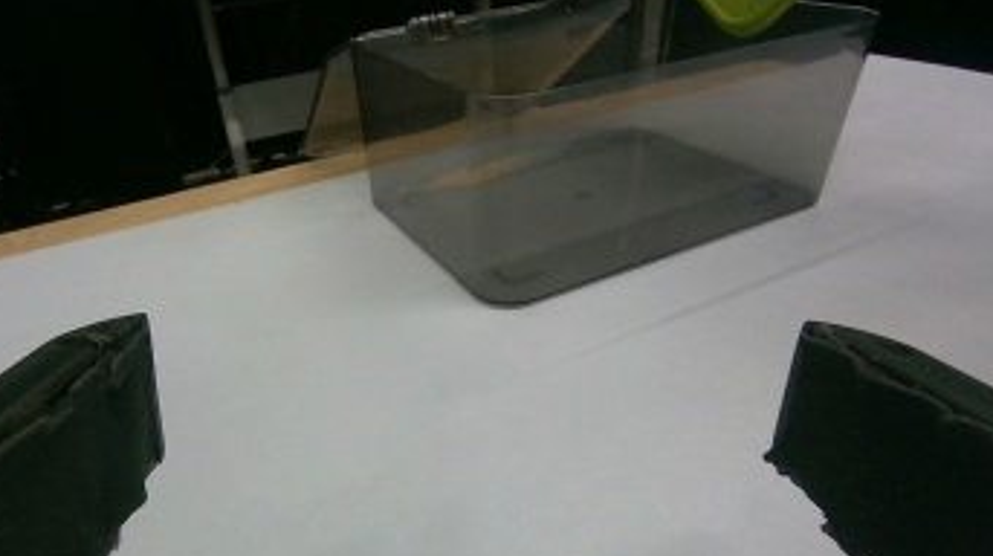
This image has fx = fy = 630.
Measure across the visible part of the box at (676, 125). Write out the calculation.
Physical size ≈ 25.4 cm
Opposite edges: (372, 176), (849, 97)
Size in pixels = sqrt((849 - 372)^2 + (176 - 97)^2) = 483 px
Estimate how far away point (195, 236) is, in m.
0.386
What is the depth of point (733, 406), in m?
0.233
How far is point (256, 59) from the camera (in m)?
1.617
